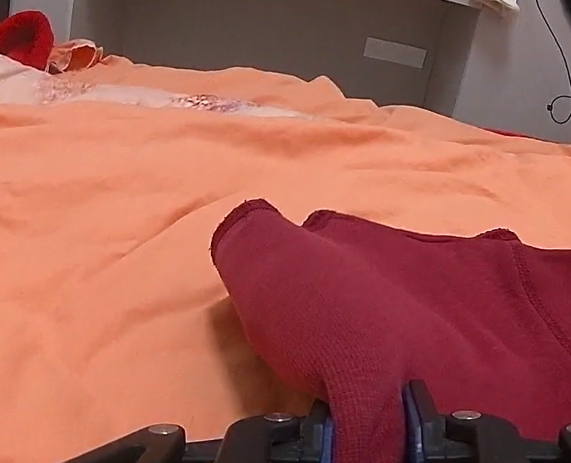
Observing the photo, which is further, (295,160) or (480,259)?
(295,160)

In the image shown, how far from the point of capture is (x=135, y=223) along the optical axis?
34.1cm

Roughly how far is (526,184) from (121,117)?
1.355 feet

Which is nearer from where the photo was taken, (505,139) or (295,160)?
(295,160)

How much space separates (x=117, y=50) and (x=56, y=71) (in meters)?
1.141

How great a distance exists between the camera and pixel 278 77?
1158mm

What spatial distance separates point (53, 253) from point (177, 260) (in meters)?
0.078

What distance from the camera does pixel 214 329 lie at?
25.6 centimetres

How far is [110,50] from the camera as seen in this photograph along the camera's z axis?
80.30 inches

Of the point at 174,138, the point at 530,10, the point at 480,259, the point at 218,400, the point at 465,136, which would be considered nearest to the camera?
the point at 218,400

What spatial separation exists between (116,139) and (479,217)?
311mm

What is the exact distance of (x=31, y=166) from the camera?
0.375 metres

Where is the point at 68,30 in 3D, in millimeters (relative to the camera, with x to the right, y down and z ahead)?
(-798, -720, 1694)

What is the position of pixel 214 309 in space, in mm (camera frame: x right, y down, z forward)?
(-37, 39, 269)

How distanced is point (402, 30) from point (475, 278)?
6.718 feet

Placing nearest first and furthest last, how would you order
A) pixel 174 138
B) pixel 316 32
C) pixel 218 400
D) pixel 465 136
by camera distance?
pixel 218 400, pixel 174 138, pixel 465 136, pixel 316 32

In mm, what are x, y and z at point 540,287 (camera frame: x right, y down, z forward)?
(119, 25, 227)

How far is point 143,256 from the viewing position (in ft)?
1.002

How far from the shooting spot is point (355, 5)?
2033 mm

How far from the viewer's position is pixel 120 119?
47.4 cm

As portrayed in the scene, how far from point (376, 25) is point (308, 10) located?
28.5cm

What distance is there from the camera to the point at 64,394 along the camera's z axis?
0.193m

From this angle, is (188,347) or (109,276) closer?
(188,347)
